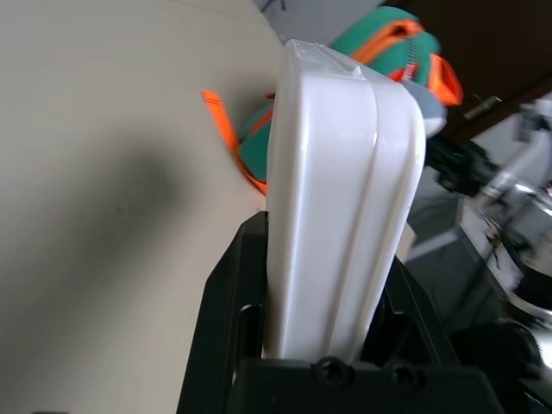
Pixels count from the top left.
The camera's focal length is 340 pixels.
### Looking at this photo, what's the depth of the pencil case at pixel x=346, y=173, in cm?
6.8

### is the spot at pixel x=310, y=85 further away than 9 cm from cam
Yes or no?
No

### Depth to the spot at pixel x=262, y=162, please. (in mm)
405

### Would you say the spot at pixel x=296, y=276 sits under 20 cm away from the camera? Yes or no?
Yes

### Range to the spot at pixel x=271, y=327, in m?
0.087

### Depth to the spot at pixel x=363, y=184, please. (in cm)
6.9

